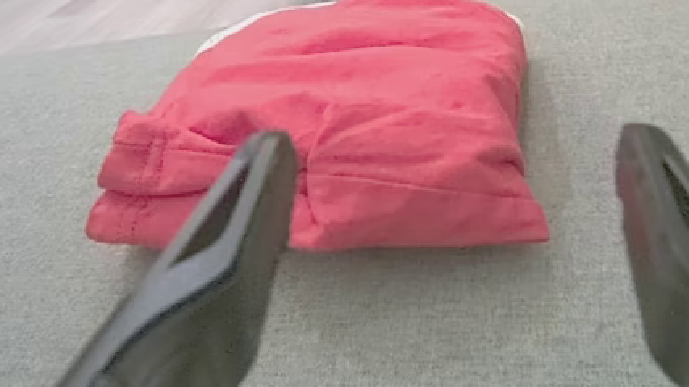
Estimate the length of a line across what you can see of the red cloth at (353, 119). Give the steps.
Real span ≈ 13.8 cm
Endpoints: (118, 127), (516, 114)
Span in pixels = √((516 − 118)² + (127 − 114)²) = 398 px
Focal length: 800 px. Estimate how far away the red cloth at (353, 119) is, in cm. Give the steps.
Distance = focal length × real span ÷ span in pixels = 800 × 13.8 ÷ 398 = 27.7 cm
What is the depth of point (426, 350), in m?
0.238
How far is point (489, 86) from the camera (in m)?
0.282
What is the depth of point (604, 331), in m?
0.234
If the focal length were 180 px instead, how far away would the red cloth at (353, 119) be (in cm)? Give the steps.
Distance = focal length × real span ÷ span in pixels = 180 × 13.8 ÷ 398 = 6.2 cm
